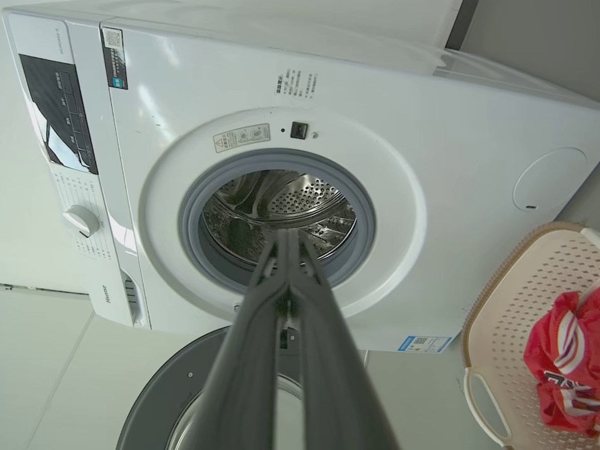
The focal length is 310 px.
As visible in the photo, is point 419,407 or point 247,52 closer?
point 247,52

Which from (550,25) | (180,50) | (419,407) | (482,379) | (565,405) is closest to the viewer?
(180,50)

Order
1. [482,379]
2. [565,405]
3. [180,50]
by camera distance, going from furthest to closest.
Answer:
1. [482,379]
2. [565,405]
3. [180,50]

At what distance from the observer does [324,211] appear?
0.95 meters

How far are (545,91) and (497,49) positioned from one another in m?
0.41

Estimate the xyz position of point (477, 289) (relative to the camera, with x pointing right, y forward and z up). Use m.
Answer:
(0.355, 0.632, -0.130)

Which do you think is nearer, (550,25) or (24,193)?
(550,25)

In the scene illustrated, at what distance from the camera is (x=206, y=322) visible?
2.181 feet

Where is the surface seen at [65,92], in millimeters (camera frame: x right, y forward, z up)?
(-294, 364, 167)

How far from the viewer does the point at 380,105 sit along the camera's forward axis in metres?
0.39

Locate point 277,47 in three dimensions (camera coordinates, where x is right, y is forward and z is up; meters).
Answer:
(-0.026, 0.351, 0.205)

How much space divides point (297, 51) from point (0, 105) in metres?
0.94

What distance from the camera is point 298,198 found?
0.94 meters

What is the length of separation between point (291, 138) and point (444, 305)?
48.1 cm

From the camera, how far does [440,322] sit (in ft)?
2.28

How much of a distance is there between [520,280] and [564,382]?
147 mm

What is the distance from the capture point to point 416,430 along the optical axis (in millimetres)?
899

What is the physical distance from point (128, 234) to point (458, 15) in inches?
39.01

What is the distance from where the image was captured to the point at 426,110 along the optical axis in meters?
0.40

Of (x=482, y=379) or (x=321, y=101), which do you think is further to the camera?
(x=482, y=379)

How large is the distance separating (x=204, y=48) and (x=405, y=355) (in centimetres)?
100.6

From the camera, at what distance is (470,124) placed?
0.41 meters

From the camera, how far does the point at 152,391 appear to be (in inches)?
21.36
